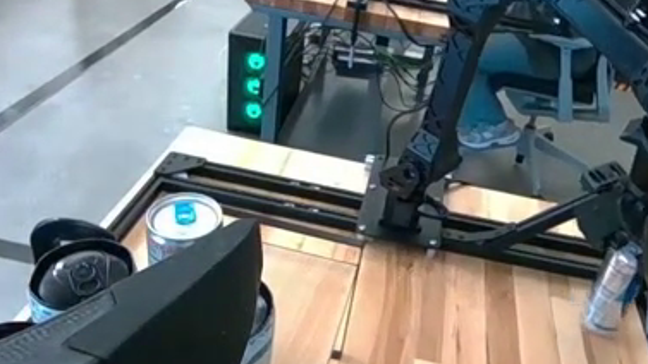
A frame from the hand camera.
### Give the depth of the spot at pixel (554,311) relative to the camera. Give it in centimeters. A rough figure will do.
76 centimeters

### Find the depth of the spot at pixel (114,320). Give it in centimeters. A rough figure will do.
7 centimeters

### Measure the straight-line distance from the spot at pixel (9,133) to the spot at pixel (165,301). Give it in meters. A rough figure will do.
2.73 meters

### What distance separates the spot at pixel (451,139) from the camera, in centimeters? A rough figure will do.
76 centimeters

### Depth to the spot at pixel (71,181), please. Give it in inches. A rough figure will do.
89 inches

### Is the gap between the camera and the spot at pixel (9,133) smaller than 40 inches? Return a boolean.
false

